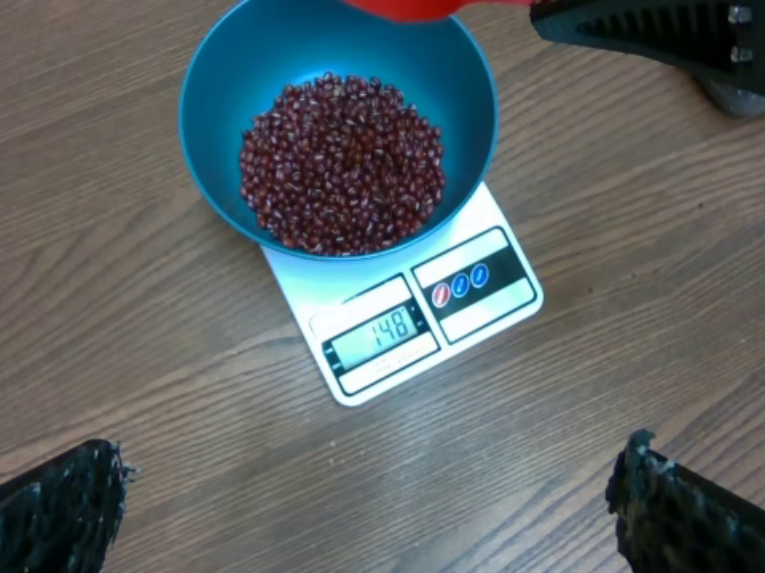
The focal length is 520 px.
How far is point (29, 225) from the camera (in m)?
0.362
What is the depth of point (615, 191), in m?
0.375
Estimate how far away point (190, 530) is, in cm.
32.0
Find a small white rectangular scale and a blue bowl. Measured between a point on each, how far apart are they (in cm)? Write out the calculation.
Small white rectangular scale: pixel (396, 309), depth ≈ 33.4 cm
Blue bowl: pixel (282, 40), depth ≈ 31.6 cm
Offset across the image ≈ 18.0 cm
Depth offset = 33.4 - 31.6 = 1.8 cm
Straight-line distance = sqrt(offset across the image^2 + depth offset^2) = sqrt(18.0^2 + 1.8^2) = 18.1 cm
